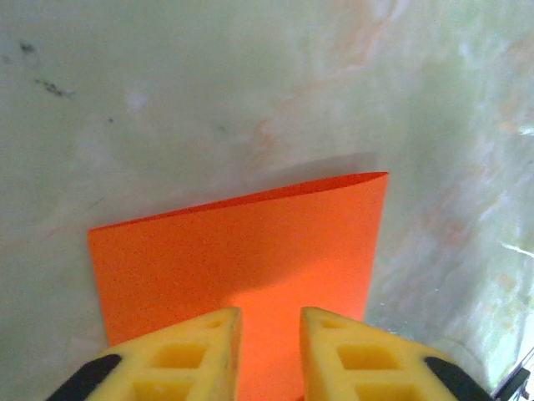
Question: How should the TCP move, along its own three axes, to reach the sheet at x=250, y=251, in cm?
Answer: 0.6 cm to the left, then 1.1 cm up, then 1.0 cm forward

